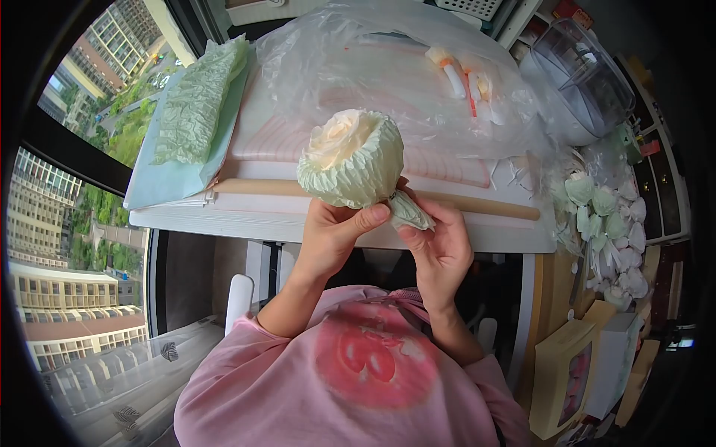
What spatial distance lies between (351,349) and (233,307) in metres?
0.283

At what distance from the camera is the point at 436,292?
0.215 meters

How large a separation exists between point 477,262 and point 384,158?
999 mm

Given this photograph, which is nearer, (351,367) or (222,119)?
(351,367)

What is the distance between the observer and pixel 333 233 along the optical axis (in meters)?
0.192

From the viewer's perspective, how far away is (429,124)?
270mm

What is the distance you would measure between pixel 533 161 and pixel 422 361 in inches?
14.37

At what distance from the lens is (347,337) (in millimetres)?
261

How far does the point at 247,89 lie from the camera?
0.314 metres

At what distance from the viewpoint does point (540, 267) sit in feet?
1.068

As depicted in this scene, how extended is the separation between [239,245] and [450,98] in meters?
1.014

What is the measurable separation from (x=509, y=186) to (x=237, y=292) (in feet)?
1.739

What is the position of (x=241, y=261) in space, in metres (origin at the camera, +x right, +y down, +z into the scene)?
(-0.565, 0.171, 0.998)

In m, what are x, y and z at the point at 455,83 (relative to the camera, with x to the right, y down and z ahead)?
(0.172, -0.254, 0.324)

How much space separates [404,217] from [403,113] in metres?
0.178

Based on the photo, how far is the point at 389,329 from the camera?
1.144 feet

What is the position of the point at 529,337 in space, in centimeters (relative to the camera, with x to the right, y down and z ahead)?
(33.2, 21.6, 31.3)

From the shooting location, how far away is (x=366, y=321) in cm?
35.7

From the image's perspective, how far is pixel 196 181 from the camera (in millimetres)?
268
